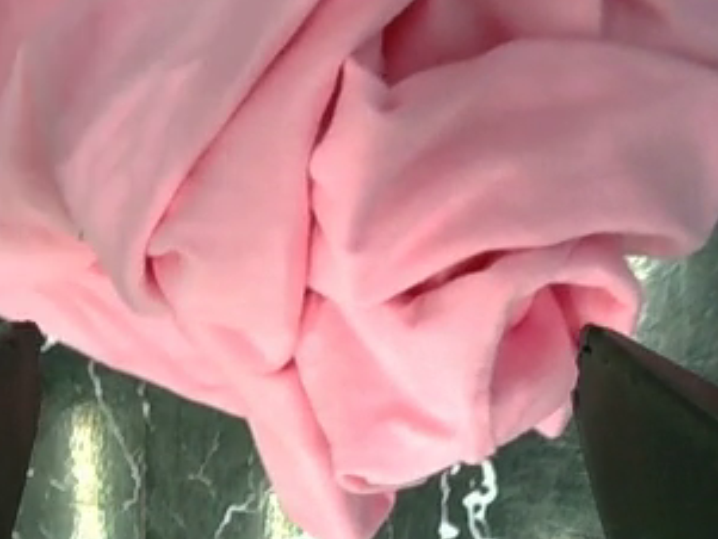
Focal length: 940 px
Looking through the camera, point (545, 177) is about 21 cm away.
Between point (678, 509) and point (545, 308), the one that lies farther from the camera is point (545, 308).
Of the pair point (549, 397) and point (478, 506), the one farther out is point (478, 506).
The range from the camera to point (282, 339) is 23 cm.
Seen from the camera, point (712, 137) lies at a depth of 23 cm.
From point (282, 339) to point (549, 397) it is 7 cm.
